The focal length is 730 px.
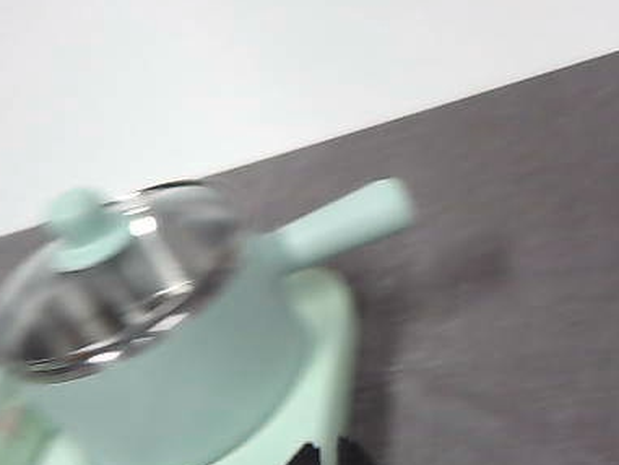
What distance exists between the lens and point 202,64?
78.5cm

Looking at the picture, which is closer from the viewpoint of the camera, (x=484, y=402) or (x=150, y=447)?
(x=150, y=447)

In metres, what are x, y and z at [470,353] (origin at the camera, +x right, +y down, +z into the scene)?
(0.100, 0.075, 0.450)

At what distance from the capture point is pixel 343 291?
45.9cm

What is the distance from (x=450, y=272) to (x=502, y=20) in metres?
0.307

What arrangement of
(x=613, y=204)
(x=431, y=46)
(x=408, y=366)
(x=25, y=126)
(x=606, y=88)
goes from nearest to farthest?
(x=408, y=366), (x=613, y=204), (x=606, y=88), (x=431, y=46), (x=25, y=126)

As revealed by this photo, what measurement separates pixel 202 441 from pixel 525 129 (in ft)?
1.394

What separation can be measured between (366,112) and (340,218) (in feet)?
1.316

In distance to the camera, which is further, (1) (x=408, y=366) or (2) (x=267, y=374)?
(1) (x=408, y=366)

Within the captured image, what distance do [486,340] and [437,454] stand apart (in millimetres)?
90

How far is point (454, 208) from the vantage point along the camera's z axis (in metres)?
0.593

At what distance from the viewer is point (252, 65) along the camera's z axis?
0.777 meters

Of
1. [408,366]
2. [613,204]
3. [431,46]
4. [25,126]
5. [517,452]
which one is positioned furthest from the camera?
[25,126]

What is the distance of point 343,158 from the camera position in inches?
29.46

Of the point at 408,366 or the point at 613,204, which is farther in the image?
the point at 613,204

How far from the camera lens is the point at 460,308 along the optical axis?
0.488 metres

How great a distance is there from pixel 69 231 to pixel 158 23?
0.446 metres

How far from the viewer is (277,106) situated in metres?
0.797

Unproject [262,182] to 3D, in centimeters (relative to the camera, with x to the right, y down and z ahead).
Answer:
(-4.9, -5.2, 77.4)

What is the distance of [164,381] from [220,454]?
0.057 m

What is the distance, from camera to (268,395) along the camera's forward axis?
38.4cm

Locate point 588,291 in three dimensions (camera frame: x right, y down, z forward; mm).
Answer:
(175, 37, 455)

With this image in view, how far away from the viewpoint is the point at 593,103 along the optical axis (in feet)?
2.117
